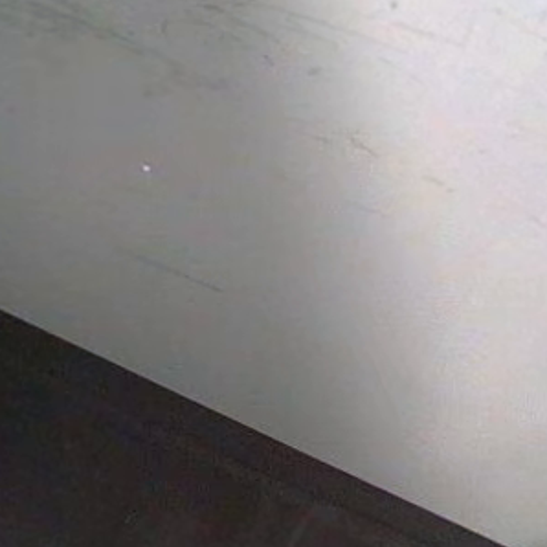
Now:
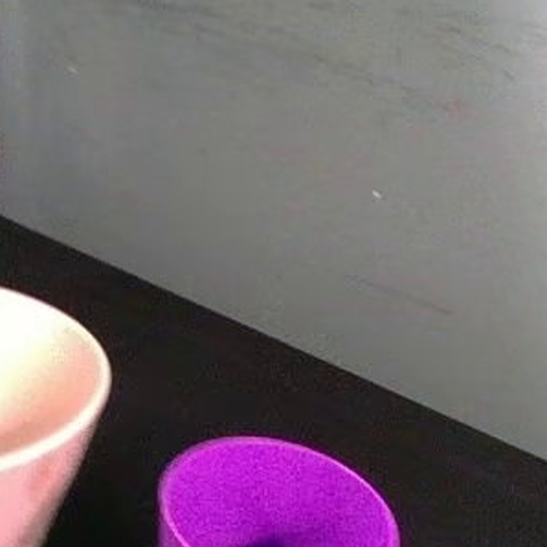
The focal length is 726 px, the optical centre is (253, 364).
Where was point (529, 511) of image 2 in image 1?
[228, 480]
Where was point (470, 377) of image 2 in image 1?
[238, 353]
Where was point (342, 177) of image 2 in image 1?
[111, 148]
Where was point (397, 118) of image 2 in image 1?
[164, 92]
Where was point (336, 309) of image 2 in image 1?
[109, 283]
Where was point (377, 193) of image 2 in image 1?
[146, 167]
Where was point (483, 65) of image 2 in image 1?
[244, 46]
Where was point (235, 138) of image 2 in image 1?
[2, 101]
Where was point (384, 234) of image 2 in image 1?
[154, 209]
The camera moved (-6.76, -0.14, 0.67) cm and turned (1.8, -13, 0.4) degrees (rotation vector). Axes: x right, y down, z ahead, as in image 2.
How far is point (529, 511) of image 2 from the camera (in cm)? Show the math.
Same point in image 1: (228, 480)
Lens distortion: small
Corrected for the turn = (228, 480) rotated by (-1.8, 13, -0.4) degrees = (396, 506)
Disparity in x = 396 - 529 = -133 px
Pixels from centre = 396 - 253 = 143 px
Depth = (focal length × move right - pixels from centre × move ahead) / disparity = (726 × (-6.76) - 143 × 0.67) / (-133) = (-4907.76 - 95.81) / (-133) = -5003.57 / (-133) = 37.6 cm
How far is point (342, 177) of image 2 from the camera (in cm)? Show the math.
Same point in image 1: (111, 148)
Lens distortion: small
Corrected for the turn = (111, 148) rotated by (-1.8, 13, -0.4) degrees = (277, 177)
Disparity in x = 277 - 342 = -65 px
Pixels from centre = 277 - 253 = 24 px
Depth = (focal length × move right - pixels from centre × move ahead) / disparity = (726 × (-6.76) - 24 × 0.67) / (-65) = (-4907.76 - 16.08) / (-65) = -4923.84 / (-65) = 75.8 cm
